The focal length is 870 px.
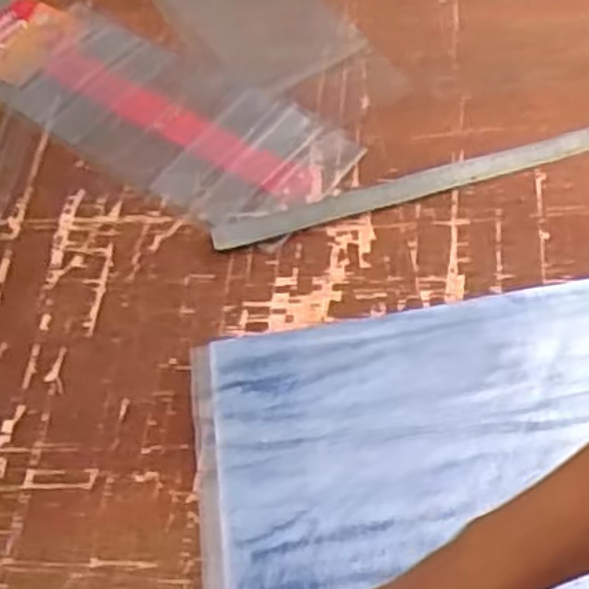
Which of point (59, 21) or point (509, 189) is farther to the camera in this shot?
point (59, 21)

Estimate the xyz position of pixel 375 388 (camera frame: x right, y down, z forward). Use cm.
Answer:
(5.9, 6.9, 63.5)

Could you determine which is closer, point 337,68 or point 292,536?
point 292,536

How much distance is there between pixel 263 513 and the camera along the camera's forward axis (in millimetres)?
596

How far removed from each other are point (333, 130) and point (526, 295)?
254mm

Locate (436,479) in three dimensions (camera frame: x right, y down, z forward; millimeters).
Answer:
(97, 126, 581)

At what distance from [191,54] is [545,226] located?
38.9 cm

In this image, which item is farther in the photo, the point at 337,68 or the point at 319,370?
the point at 337,68

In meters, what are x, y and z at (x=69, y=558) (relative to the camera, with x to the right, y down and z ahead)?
(-0.156, 0.185, 0.619)

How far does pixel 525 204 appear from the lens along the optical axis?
73.3 centimetres

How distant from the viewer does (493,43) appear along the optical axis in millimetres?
846

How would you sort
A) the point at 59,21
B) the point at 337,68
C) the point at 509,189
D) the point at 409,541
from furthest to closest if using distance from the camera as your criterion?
1. the point at 59,21
2. the point at 337,68
3. the point at 509,189
4. the point at 409,541

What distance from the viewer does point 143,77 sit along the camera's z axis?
888 mm

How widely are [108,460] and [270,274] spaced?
7.77 inches

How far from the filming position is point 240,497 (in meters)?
0.606

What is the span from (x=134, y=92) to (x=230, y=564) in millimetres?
480

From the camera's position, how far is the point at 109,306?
2.456 feet

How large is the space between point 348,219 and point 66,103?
309 mm

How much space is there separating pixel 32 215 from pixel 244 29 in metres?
0.271

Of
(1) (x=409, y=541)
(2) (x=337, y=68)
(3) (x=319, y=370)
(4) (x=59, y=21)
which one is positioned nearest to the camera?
(1) (x=409, y=541)

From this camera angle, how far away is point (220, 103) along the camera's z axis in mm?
858

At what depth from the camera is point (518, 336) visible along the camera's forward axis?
641mm

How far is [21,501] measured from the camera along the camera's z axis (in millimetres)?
653
